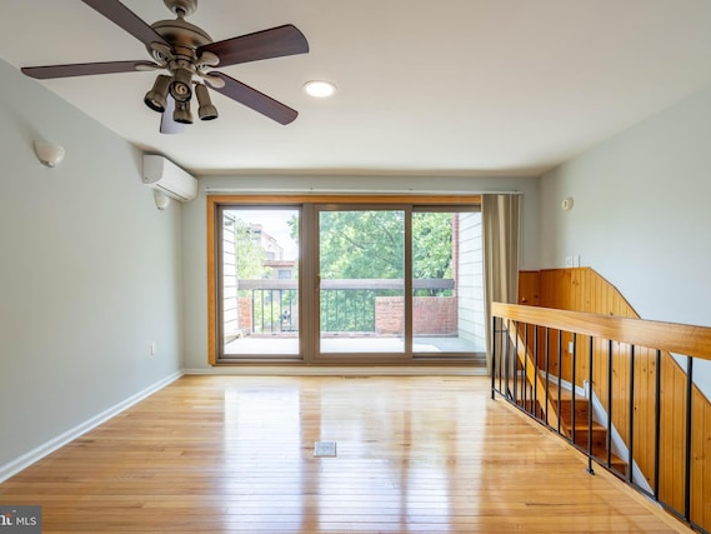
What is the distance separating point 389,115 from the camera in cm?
246

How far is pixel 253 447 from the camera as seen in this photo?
7.59ft

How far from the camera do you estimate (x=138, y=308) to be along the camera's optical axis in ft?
10.2

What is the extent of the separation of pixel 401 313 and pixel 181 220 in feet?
8.76

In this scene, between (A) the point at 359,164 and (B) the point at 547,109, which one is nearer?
(B) the point at 547,109

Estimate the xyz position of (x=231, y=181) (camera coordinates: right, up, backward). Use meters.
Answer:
(-1.37, 0.94, -3.93)

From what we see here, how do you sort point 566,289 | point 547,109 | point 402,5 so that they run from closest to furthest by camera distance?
1. point 402,5
2. point 547,109
3. point 566,289

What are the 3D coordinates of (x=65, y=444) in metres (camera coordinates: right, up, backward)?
(-1.89, -1.16, -2.32)

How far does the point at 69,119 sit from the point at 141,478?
2297mm

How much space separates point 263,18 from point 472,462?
2577 millimetres

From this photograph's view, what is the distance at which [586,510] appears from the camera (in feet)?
5.60

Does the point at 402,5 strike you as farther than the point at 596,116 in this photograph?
No

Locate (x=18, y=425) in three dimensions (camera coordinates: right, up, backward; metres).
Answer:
(-1.90, -0.90, -2.00)

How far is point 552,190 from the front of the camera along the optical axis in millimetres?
3757

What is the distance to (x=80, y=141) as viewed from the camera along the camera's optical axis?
245 centimetres

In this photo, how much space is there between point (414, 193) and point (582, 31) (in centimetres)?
235

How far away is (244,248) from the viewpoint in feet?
13.6

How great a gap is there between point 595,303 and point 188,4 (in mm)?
3538

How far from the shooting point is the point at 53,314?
2236 mm

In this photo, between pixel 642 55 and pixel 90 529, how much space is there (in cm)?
347

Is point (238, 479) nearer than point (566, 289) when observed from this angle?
Yes

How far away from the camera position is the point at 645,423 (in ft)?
8.83

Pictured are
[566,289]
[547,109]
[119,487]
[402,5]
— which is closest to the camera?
[402,5]
